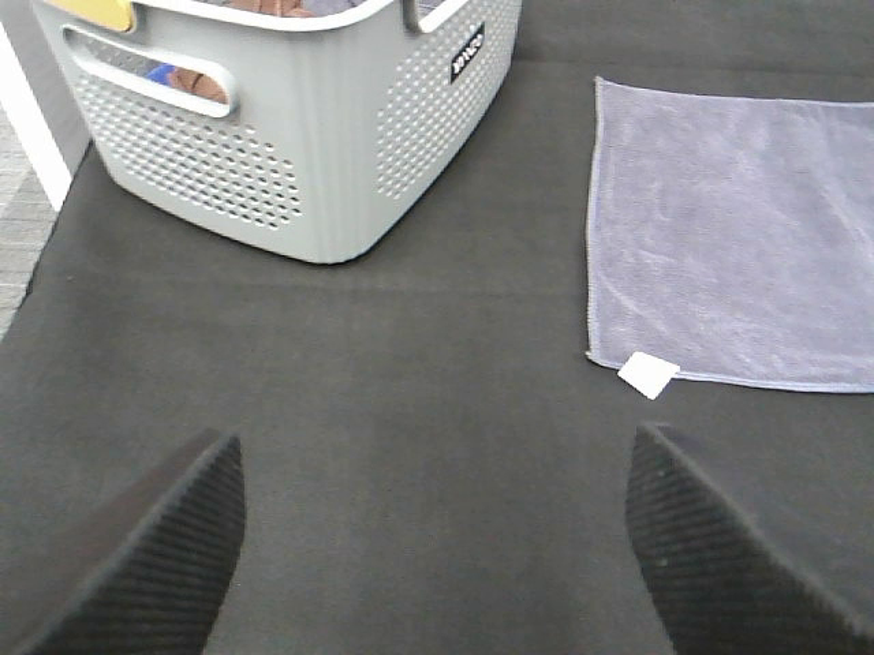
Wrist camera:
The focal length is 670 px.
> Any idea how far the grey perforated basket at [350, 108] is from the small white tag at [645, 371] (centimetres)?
Around 24.8 centimeters
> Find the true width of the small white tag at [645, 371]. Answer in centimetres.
Around 2.7 centimeters
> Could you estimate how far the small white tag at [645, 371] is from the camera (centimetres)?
Around 43.9 centimeters
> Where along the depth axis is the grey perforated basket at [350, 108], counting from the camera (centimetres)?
Around 38.4 centimeters
